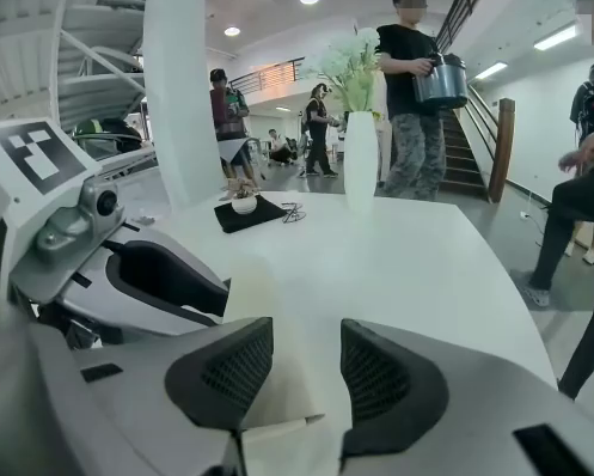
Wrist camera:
Straight-line distance, the spot at pixel x=286, y=389 to the spot at pixel x=373, y=237 in millimetres? Reply in plain English.
=> The distance is about 259 mm.
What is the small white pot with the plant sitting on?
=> a black cloth or mat
I need to know: is the spot at pixel x=286, y=389 over 78 mm from the camera?
=> Yes.
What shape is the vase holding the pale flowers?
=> tall and slender
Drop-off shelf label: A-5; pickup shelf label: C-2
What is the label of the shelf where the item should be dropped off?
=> A-5
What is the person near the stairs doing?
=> carrying a large pot-like container
